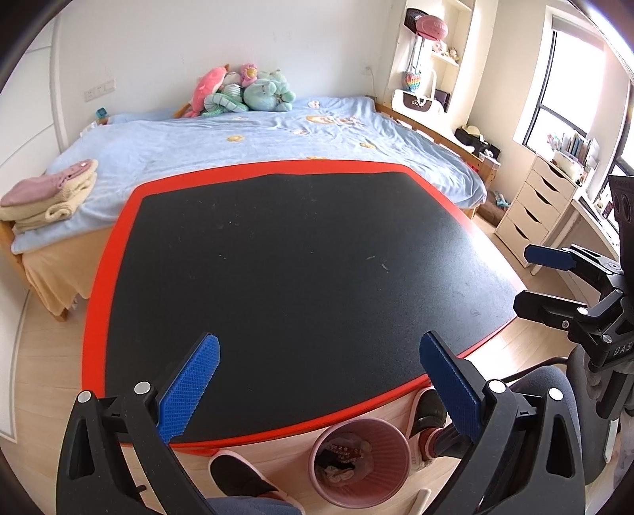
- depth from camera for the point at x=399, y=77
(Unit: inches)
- 48.5 inches
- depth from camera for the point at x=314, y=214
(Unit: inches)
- 15.9 inches
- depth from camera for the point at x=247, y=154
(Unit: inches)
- 27.0 inches
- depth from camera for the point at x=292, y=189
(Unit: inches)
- 17.7 inches
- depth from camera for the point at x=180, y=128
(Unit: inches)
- 34.5 inches
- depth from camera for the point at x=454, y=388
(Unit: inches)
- 2.9 inches
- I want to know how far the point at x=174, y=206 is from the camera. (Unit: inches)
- 14.9 inches
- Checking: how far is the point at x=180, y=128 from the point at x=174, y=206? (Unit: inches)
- 33.1 inches
